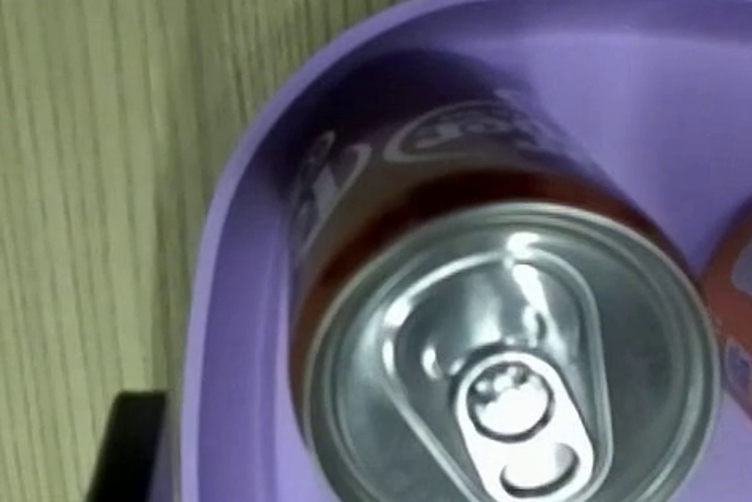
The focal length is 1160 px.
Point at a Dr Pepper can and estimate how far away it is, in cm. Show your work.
Position in the image: (505, 396)
Edges: (325, 474), (613, 185)
Apparent span = √((613 - 325)² + (474 - 185)²) = 408 px
True span ≈ 5.6 cm
Depth = focal length × true span / apparent span = 1160 × 5.6 / 408 = 15.9 cm
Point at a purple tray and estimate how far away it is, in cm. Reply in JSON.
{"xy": [733, 85], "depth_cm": 24.1}
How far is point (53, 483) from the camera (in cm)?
28.0
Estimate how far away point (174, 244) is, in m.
0.257
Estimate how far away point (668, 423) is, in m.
0.160
